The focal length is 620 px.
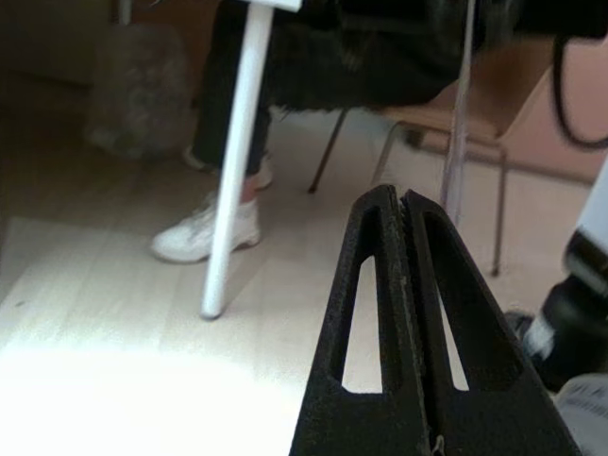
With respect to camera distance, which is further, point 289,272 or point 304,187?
point 304,187

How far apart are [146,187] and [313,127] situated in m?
0.814

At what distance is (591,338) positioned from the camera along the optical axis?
574 millimetres

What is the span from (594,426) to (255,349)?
1.036 m

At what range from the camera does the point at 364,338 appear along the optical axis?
1.418m

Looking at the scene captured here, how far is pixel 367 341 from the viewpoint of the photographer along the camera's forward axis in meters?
1.416

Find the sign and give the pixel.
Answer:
(460, 118)

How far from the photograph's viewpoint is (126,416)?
43.25 inches

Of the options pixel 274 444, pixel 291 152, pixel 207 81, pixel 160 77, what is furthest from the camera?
pixel 291 152

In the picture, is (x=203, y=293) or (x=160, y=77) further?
(x=160, y=77)

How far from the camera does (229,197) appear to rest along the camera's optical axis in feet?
3.868

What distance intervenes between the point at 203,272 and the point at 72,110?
80.8cm

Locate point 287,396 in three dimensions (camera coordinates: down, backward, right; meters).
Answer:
(0.338, -1.229, -0.031)

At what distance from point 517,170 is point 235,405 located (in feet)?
5.607

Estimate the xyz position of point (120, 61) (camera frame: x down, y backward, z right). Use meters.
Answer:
(-0.453, -1.703, -0.498)

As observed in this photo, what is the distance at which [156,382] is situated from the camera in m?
1.177

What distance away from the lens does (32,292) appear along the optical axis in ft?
4.217

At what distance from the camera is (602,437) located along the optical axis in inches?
12.63
